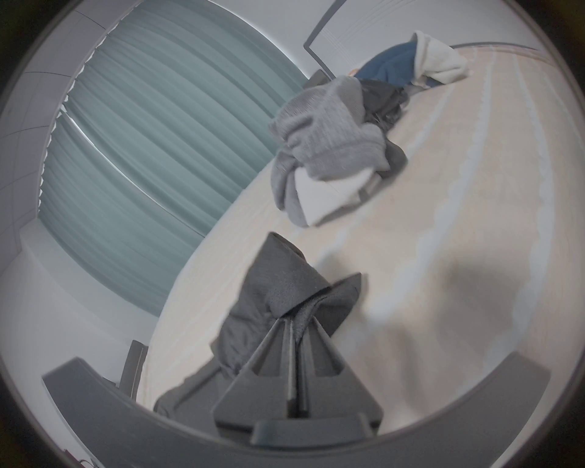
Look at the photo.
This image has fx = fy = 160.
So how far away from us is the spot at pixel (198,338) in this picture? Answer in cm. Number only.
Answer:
24.0
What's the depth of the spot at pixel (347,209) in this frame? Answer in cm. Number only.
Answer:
17.1
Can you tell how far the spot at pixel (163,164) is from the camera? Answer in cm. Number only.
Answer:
102.7
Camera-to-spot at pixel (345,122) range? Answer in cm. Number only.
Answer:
11.9
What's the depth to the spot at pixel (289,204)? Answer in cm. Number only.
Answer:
22.7
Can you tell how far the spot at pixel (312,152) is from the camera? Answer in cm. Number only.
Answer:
14.0
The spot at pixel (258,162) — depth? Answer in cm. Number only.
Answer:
125.9
